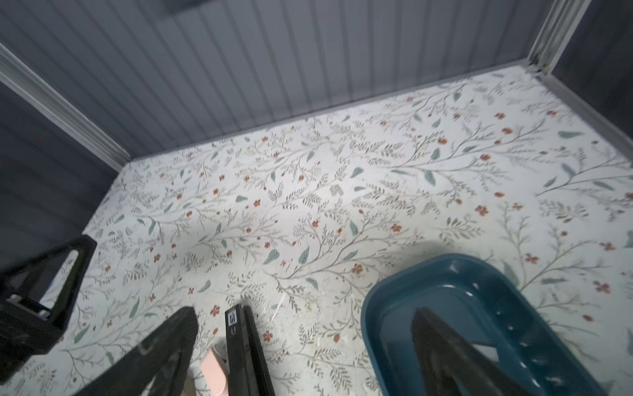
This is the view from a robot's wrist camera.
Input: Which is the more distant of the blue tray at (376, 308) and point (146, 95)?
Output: Point (146, 95).
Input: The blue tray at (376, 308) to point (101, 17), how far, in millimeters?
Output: 736 millimeters.
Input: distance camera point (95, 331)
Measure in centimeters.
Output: 41.3 centimeters.
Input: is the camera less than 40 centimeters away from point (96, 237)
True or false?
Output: False.
